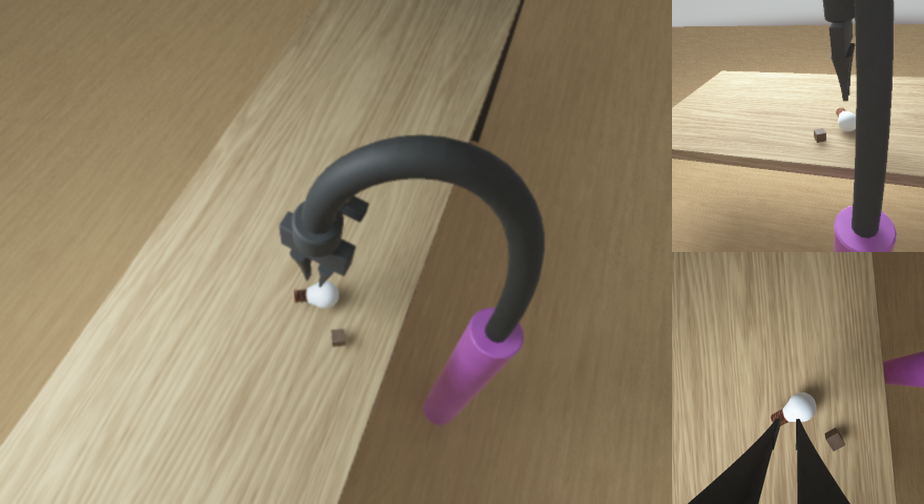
Prompt: Checking: how far is point (857, 296) from my camera right now?
1) 22.4 cm
2) 12.6 cm
Response: 1

Prompt: Check whether point (747, 275) lies at a greater depth than the bulb at (796, 409).
1) Yes
2) No
Response: 1

Prompt: What is the depth value of the cube at (834, 439)?
1) 20.7 cm
2) 40.3 cm
Response: 1

